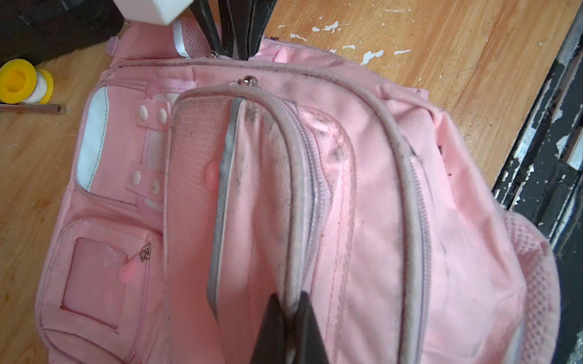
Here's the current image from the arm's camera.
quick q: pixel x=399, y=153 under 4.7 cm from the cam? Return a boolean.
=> False
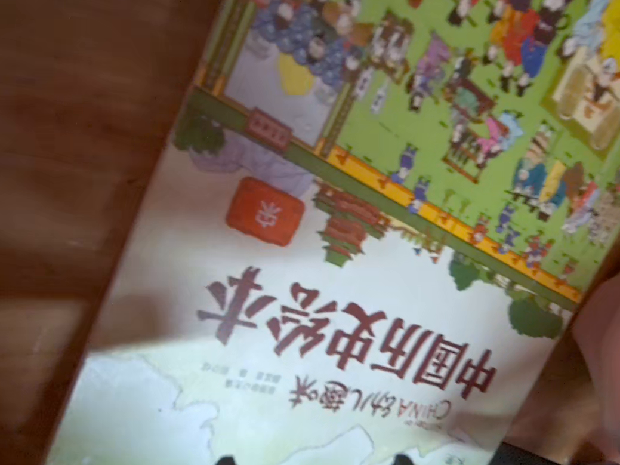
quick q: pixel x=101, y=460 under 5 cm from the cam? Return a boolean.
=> False
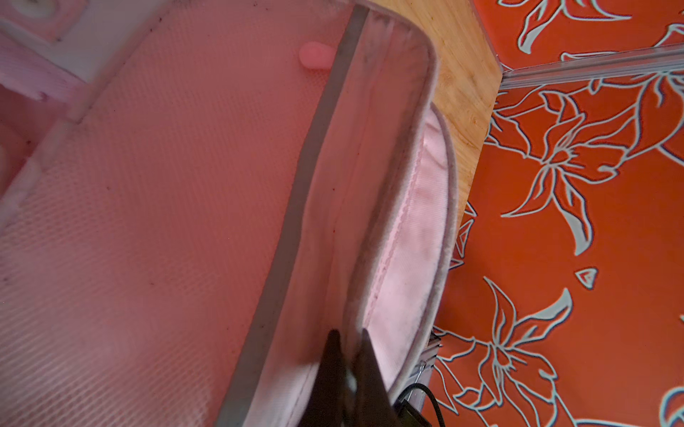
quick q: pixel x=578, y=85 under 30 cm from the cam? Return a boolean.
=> False
